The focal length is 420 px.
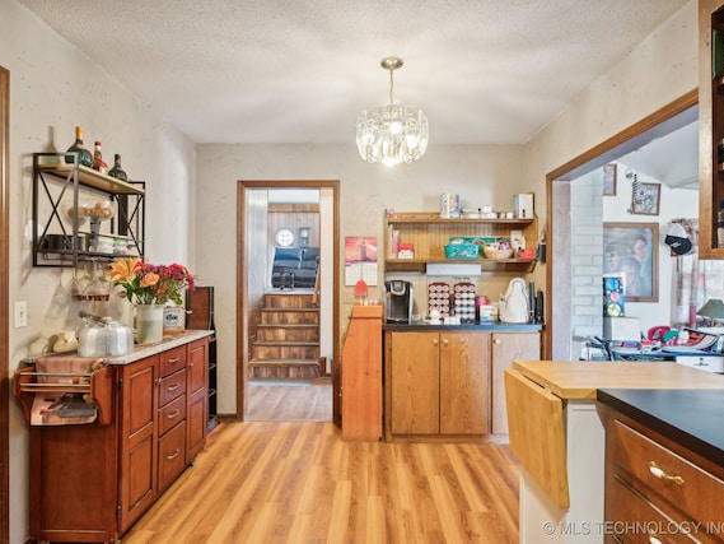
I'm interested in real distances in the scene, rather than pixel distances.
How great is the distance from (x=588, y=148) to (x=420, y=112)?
120 centimetres

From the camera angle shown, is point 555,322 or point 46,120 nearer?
point 46,120

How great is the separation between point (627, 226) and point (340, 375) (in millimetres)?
3804

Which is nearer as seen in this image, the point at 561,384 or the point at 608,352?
the point at 561,384

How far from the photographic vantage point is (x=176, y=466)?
8.61 feet

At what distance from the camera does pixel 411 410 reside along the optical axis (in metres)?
3.39

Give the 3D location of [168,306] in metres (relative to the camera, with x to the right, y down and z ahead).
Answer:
(-1.36, 0.24, 3.00)

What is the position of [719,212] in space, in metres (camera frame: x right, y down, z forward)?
(1.28, -0.21, 1.51)

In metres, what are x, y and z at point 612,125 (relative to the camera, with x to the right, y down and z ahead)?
(1.46, -0.85, 2.46)

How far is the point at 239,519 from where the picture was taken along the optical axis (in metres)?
2.29

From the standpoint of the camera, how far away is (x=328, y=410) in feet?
13.8

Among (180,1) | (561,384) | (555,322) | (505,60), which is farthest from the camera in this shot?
(555,322)

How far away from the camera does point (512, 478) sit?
9.11 feet

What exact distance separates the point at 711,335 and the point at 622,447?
148 inches

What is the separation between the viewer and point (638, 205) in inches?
196

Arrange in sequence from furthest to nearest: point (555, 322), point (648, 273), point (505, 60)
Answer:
point (648, 273)
point (555, 322)
point (505, 60)

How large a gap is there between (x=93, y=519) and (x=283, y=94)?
2606 millimetres

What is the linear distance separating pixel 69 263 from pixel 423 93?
2336mm

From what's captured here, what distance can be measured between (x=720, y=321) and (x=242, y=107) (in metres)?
5.46

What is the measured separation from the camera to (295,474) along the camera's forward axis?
2833 millimetres

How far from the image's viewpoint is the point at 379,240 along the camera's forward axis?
12.6 feet

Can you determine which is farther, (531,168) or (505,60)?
(531,168)

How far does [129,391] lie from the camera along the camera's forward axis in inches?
80.8
